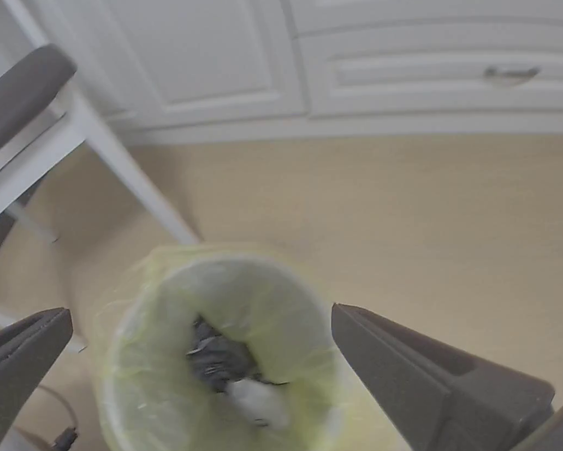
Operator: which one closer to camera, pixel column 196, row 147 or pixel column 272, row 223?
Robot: pixel column 272, row 223
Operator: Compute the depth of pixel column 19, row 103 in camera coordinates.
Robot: roughly 17.6 cm
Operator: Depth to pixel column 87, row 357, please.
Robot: roughly 48.0 cm
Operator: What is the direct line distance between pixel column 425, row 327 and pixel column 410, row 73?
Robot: roughly 41.8 cm
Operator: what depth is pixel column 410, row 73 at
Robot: roughly 46.8 cm
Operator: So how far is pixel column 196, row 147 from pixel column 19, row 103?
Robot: roughly 56.4 cm
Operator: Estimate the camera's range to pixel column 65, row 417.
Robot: roughly 41.1 cm
